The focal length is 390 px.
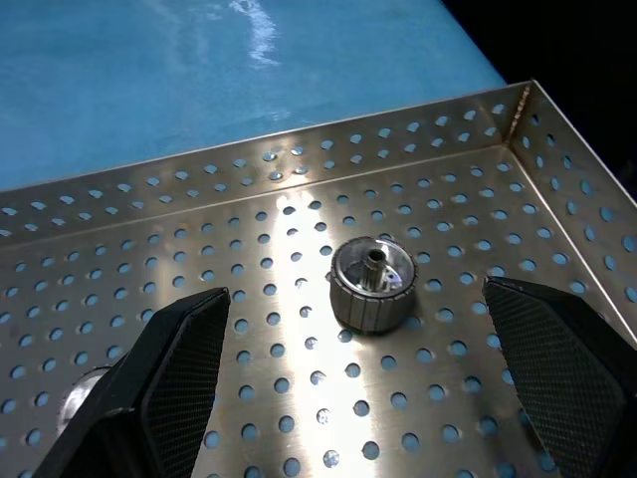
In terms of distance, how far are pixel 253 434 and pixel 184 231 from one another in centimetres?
10.8

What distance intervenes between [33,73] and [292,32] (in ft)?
0.708

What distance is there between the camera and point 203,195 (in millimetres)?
210

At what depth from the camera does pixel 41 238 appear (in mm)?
210

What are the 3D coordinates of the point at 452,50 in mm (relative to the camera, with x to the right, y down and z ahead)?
(98, -142, 286)

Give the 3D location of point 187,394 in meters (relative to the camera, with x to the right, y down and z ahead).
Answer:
(-0.025, 0.029, 0.073)

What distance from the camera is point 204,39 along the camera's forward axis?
31.6cm

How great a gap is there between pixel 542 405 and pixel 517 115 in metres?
0.173

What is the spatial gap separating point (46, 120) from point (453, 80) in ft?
0.952

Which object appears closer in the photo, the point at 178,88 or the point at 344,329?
the point at 344,329

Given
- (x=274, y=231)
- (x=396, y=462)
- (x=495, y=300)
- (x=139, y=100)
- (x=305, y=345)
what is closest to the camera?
(x=495, y=300)

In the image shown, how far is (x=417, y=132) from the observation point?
206 millimetres

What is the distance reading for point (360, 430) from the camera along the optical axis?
0.480ft

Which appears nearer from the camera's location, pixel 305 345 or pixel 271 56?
pixel 305 345

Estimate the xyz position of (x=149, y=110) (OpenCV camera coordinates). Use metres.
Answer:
(-0.119, -0.092, 0.272)

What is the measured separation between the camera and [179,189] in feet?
0.675

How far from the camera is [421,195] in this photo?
8.11 inches

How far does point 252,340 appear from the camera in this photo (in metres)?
0.170

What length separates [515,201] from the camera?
0.199m

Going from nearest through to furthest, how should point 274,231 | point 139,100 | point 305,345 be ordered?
point 305,345 → point 274,231 → point 139,100

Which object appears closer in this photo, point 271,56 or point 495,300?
point 495,300

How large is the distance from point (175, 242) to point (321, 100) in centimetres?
13.6

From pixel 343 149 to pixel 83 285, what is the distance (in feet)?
0.489
